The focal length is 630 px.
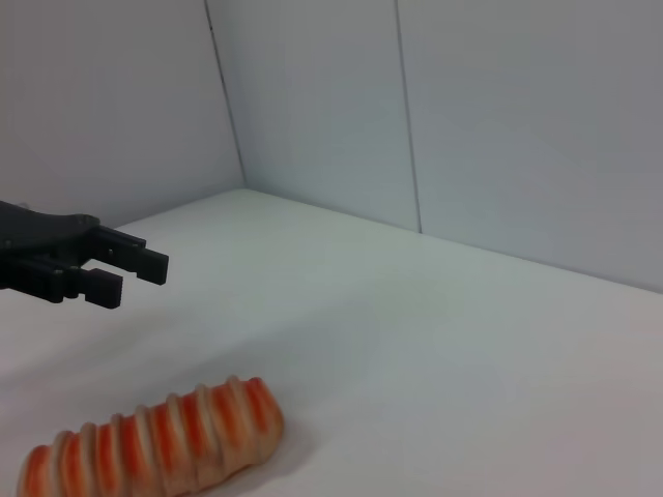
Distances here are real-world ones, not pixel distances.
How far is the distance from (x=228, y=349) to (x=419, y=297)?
16.6cm

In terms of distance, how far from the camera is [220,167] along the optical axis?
98.2 centimetres

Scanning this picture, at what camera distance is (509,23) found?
19.89 inches

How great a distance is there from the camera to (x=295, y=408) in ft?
1.367

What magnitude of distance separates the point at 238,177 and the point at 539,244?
0.572 meters

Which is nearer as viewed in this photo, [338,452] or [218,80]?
[338,452]

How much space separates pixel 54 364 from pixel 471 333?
34.7 centimetres

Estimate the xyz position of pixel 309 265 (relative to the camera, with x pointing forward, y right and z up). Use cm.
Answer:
(64.6, -3.0, -1.6)

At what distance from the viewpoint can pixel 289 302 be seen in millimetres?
571

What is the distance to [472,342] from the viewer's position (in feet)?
1.498

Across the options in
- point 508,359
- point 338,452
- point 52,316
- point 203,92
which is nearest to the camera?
point 338,452

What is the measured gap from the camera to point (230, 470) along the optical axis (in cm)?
35.6

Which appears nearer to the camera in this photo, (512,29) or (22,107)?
(512,29)

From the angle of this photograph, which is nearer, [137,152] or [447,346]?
[447,346]

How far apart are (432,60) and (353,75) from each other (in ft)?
0.414

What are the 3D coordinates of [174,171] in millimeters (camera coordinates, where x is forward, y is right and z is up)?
(940, -245, 118)

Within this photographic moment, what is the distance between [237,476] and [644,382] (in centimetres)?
24.9

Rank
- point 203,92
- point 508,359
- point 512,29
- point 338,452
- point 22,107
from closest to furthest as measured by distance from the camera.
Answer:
point 338,452 < point 508,359 < point 512,29 < point 22,107 < point 203,92

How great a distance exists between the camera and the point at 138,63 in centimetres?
87.7

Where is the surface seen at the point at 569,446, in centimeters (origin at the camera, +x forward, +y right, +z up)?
(34.1, 12.4, -10.6)

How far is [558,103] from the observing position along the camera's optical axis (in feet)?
1.620

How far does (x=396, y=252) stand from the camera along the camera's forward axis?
0.644 metres

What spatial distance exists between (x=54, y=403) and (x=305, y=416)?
0.670 feet
